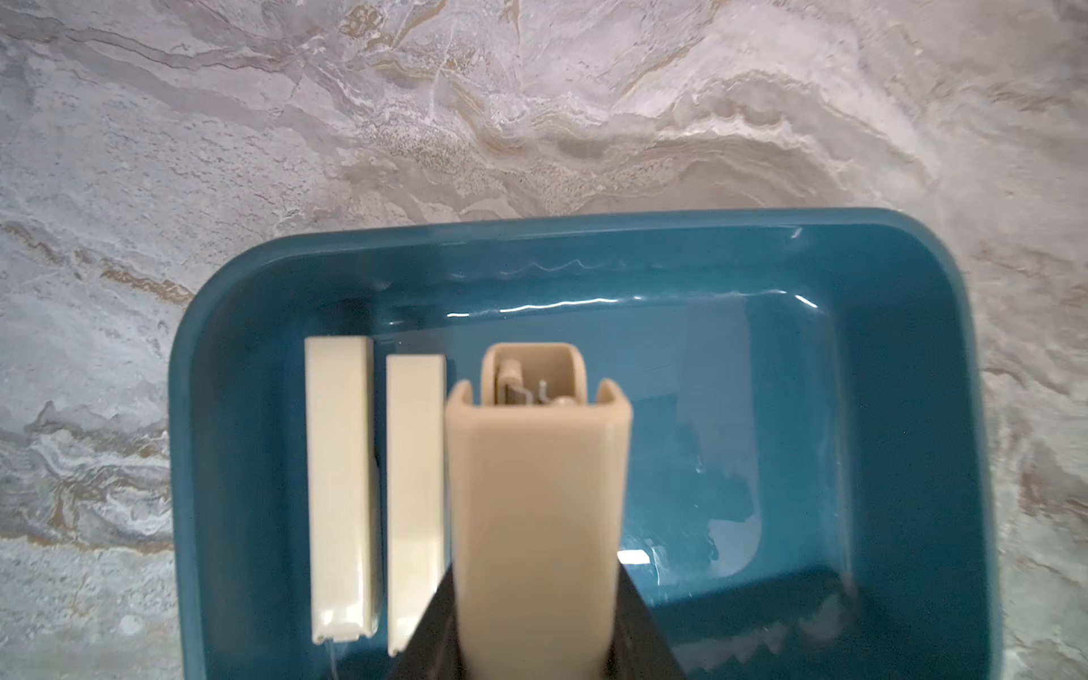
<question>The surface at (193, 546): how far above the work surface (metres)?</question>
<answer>0.069</answer>
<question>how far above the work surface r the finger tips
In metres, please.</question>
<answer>0.125</answer>
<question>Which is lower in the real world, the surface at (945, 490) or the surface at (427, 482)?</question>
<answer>surface at (427, 482)</answer>
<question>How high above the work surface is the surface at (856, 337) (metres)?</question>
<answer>0.031</answer>
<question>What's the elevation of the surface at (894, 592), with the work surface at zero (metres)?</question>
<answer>0.030</answer>
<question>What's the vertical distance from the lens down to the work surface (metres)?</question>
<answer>0.221</answer>
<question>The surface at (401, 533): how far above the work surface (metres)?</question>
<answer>0.037</answer>
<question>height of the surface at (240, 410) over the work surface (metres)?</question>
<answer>0.048</answer>
